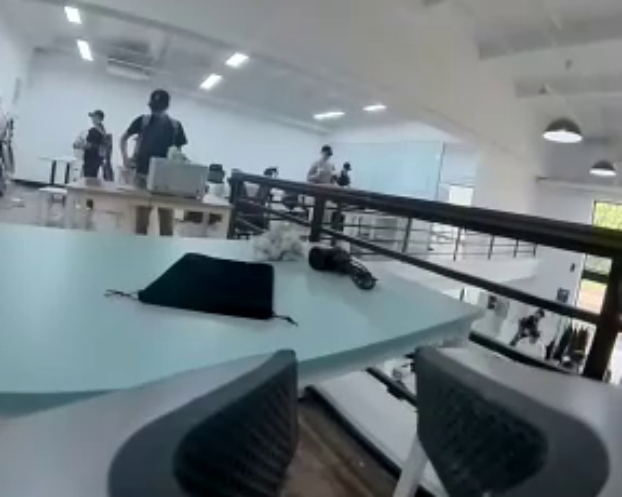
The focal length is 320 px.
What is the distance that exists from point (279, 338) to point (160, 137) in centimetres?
280.5

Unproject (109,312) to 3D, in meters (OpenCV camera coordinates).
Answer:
(-0.331, 0.111, 0.506)

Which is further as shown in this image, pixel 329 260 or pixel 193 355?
pixel 329 260

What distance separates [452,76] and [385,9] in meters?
1.49

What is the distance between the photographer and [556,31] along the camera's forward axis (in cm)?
303.2

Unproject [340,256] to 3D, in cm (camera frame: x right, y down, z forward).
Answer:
(8.5, 2.3, 96.2)

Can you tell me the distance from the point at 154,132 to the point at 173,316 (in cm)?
271.7

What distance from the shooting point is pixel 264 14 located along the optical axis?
258.1 centimetres

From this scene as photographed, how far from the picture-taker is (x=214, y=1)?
2.33 meters

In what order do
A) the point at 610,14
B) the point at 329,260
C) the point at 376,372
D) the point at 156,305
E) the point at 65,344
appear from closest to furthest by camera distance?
the point at 65,344 < the point at 156,305 < the point at 329,260 < the point at 376,372 < the point at 610,14

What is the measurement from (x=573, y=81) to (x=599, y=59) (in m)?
0.72

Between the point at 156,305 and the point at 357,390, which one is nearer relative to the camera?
the point at 156,305

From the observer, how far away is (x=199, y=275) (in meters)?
0.74

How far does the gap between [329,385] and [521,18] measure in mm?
4763

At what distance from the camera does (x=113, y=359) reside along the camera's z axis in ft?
1.28

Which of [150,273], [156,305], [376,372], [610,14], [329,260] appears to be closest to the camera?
[156,305]

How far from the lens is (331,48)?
3.02 m

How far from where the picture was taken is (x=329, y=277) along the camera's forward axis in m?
0.93

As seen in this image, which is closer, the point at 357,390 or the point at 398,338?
the point at 398,338

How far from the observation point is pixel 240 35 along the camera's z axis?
2532mm

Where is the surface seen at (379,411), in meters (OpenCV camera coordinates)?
(0.275, 0.706, 1.335)

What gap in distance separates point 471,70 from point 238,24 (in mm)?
3698

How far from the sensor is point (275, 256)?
1010 mm
